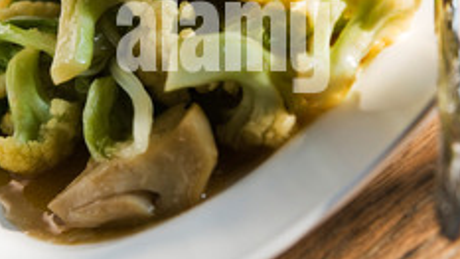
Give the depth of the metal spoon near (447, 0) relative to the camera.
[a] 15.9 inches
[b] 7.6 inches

a

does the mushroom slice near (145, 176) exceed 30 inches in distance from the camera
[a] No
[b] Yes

a

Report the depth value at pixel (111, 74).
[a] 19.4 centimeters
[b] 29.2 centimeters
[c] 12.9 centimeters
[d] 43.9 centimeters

d

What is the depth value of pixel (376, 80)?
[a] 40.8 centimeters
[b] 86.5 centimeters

a

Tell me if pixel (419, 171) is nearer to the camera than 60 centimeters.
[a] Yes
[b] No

a

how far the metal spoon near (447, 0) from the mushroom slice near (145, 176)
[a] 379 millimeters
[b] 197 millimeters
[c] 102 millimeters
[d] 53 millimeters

c

